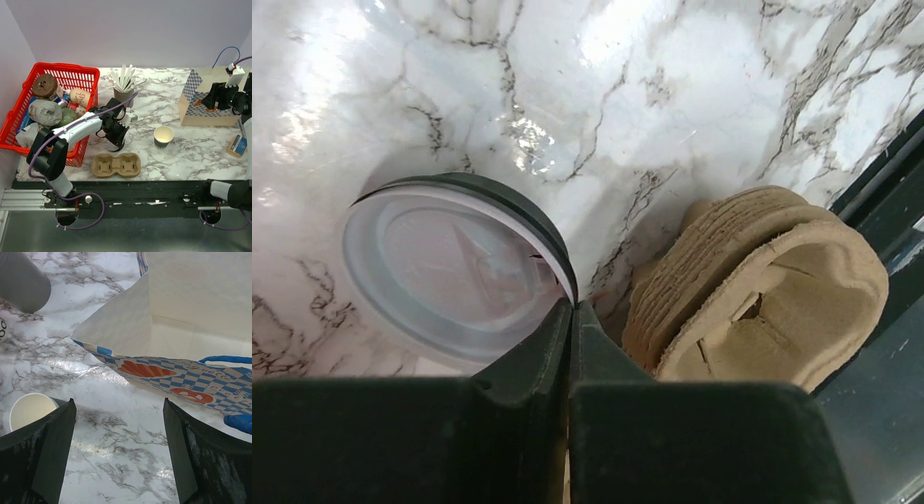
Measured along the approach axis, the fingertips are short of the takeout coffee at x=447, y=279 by 20 millimetres.
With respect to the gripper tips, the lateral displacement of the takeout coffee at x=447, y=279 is 53 millimetres left.
